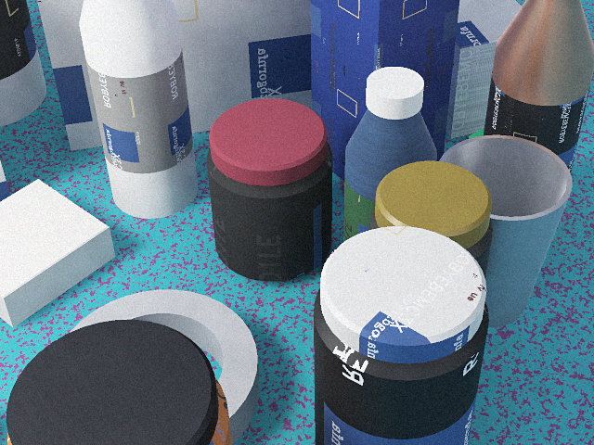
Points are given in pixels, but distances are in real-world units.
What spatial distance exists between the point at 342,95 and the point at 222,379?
21.5cm

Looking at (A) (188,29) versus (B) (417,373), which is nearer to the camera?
(B) (417,373)

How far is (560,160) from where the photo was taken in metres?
0.546

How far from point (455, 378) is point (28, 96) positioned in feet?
1.540

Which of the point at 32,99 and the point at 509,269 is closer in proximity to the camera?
the point at 509,269

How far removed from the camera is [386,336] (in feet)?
1.258

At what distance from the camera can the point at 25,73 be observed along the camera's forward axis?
2.414 ft

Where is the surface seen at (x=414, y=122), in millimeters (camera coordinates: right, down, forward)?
(62, -53, 513)

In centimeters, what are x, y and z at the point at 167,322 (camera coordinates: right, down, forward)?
(-7.6, 5.9, 57.1)

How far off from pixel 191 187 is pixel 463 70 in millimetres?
207

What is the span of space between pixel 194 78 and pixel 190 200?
9.3 cm

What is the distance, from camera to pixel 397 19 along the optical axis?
58.4 cm

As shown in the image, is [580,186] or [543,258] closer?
[543,258]

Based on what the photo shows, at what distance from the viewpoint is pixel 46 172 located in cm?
70.2

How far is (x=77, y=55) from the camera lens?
0.667m

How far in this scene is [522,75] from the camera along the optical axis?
0.555m

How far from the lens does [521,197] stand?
579mm
